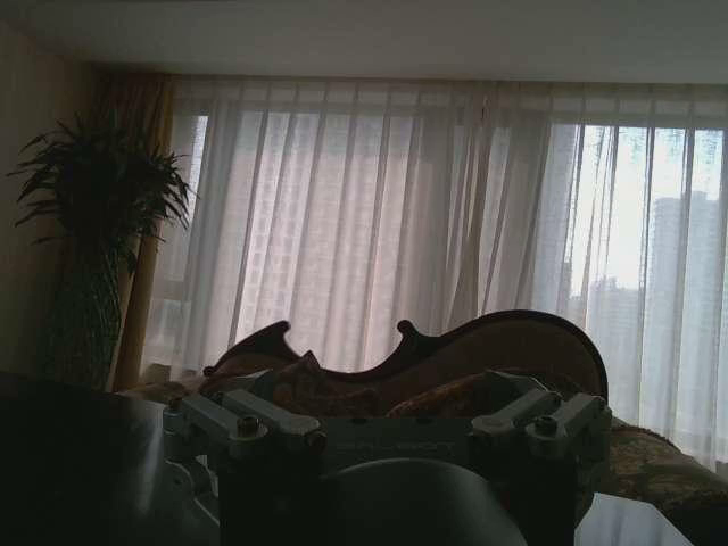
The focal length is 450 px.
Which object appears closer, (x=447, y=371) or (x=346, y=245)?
(x=447, y=371)

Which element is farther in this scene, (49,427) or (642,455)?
(642,455)

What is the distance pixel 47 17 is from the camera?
7.335 feet

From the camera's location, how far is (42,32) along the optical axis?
239.5 centimetres

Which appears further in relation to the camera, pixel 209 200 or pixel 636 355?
pixel 209 200

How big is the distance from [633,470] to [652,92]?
7.005ft

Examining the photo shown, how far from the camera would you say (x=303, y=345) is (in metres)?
2.588

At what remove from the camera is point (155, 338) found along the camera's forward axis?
2806 millimetres

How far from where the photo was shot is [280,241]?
2.689 metres

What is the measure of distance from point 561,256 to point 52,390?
7.586 ft

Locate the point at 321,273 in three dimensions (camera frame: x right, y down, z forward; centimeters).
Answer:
(-22.0, -1.9, 262.2)

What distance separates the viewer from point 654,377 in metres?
2.216

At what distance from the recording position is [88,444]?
53.8 centimetres

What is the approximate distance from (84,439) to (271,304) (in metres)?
2.118

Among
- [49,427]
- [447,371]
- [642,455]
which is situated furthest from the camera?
[447,371]

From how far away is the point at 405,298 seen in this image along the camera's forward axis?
250.9cm

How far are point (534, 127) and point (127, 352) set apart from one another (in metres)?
2.739

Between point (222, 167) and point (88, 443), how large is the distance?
2.504m

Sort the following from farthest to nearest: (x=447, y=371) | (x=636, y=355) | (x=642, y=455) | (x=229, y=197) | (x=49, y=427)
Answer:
(x=229, y=197)
(x=636, y=355)
(x=447, y=371)
(x=642, y=455)
(x=49, y=427)

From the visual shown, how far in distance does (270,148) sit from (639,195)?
2110 mm

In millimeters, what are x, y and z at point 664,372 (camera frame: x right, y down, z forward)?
(1532, 480, 2209)

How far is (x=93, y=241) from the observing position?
6.784 ft

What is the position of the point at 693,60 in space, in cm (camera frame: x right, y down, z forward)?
(147.5, -95.4, 194.8)
